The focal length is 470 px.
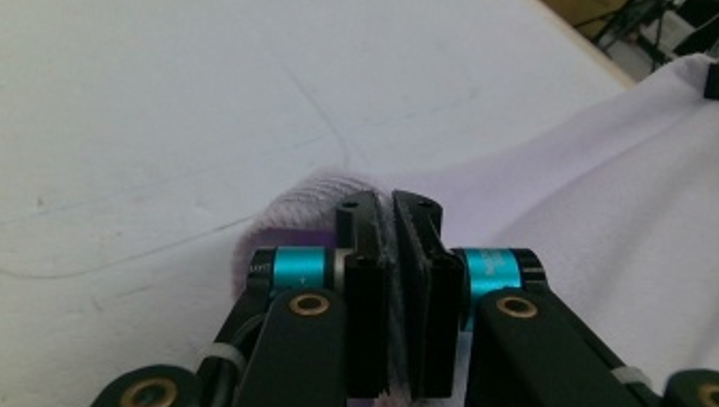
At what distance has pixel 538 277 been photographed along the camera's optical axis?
83 millimetres

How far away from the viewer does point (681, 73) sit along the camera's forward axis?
30.9cm

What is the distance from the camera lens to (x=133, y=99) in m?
0.18

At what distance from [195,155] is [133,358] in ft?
0.26

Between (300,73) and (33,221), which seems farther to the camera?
(300,73)

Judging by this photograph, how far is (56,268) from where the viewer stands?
12.7 cm

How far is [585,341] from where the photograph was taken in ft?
0.23

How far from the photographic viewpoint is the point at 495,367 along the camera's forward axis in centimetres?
6.6

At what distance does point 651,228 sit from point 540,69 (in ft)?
0.58

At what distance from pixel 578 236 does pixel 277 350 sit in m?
0.19

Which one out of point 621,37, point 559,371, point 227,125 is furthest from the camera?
point 621,37

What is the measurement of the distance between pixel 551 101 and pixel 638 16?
2.71 meters

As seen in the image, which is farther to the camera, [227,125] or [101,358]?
[227,125]

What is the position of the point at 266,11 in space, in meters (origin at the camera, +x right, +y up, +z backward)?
(-0.052, 0.106, -0.255)

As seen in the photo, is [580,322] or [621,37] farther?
[621,37]

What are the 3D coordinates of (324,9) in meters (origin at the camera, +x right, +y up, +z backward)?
(-0.022, 0.118, -0.284)

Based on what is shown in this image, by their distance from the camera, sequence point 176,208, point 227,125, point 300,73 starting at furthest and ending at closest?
1. point 300,73
2. point 227,125
3. point 176,208

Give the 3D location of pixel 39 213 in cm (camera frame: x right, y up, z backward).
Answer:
(-9.6, -0.3, -13.4)

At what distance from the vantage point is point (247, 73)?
215 mm

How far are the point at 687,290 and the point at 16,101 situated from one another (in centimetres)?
28.8

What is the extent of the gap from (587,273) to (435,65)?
0.16 meters

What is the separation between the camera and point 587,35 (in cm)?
259.3

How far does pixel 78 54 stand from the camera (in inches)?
7.07
